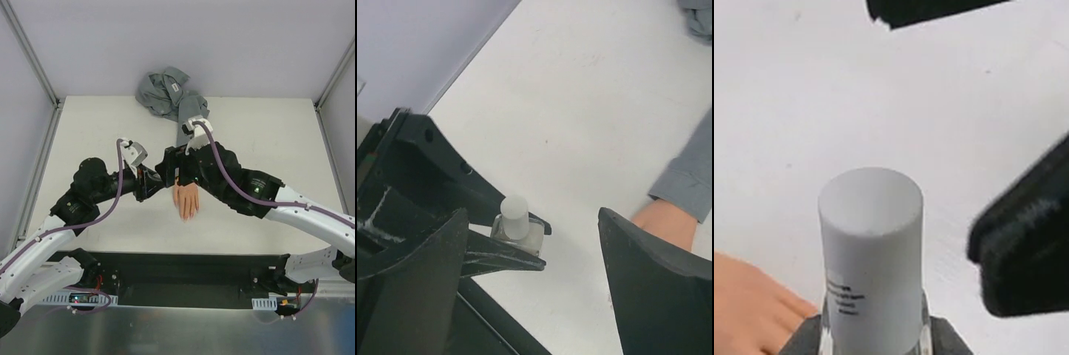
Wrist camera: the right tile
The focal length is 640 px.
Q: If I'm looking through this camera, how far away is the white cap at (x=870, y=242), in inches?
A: about 3.4 inches
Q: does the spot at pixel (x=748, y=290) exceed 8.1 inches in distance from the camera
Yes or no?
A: yes
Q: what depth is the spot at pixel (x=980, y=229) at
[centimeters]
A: about 6.6 centimeters
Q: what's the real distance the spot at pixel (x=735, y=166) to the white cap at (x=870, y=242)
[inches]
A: about 15.5 inches
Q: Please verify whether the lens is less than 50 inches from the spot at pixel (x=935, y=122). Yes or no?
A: yes
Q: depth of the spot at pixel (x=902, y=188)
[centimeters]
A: about 9.2 centimeters
